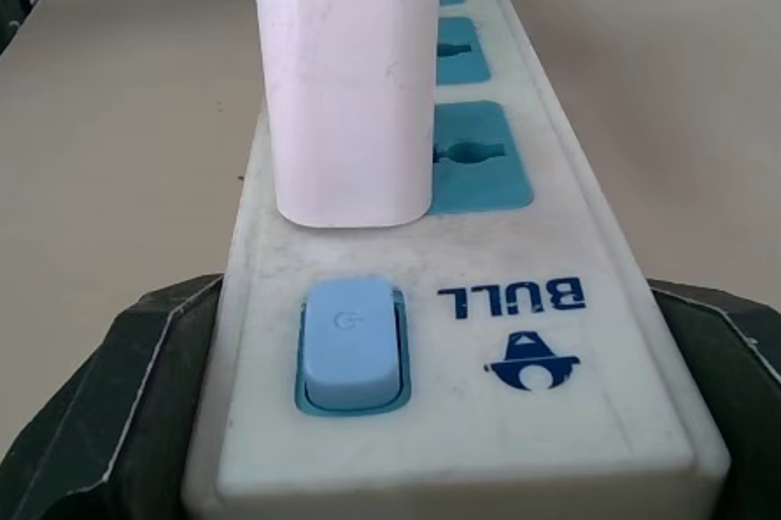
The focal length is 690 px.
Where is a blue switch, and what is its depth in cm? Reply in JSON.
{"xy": [349, 342], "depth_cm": 7.7}
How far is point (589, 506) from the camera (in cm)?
6.9
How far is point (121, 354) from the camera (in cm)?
7.2
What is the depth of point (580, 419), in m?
0.071
